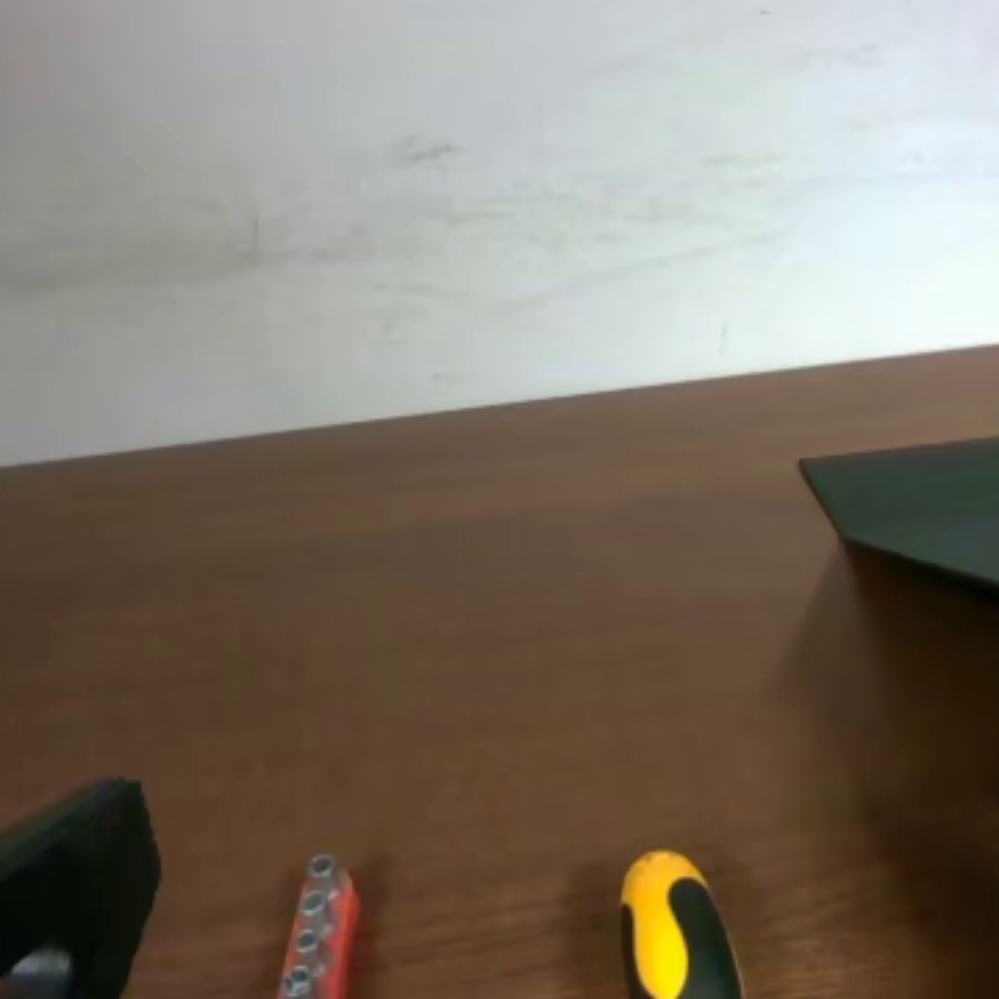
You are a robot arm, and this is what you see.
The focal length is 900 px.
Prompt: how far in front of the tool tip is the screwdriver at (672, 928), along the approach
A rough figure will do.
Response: 4 in

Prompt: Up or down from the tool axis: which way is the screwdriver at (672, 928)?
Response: Down

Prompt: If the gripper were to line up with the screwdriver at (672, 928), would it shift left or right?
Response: Right

